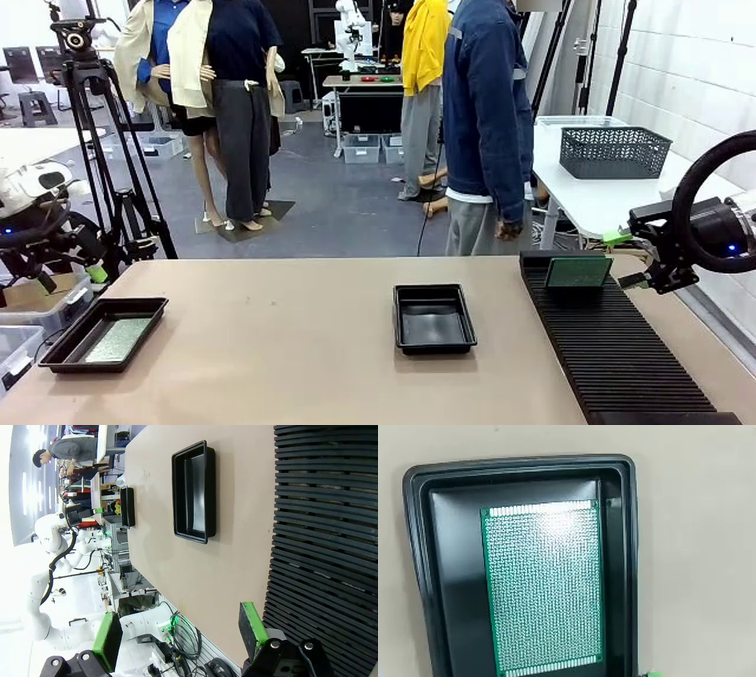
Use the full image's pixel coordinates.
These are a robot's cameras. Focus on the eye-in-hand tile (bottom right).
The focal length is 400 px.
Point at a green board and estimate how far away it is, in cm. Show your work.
Location: (544, 588)
Edge pixels: (539, 505), (555, 670)
Size in pixels = √((555 − 539)² + (670 − 505)²) = 166 px
True size ≈ 11.8 cm
Depth = focal length × true size ÷ size in pixels = 400 × 11.8 ÷ 166 = 28.4 cm
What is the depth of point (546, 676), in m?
0.283
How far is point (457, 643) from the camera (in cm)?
26.0
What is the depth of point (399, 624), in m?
0.249
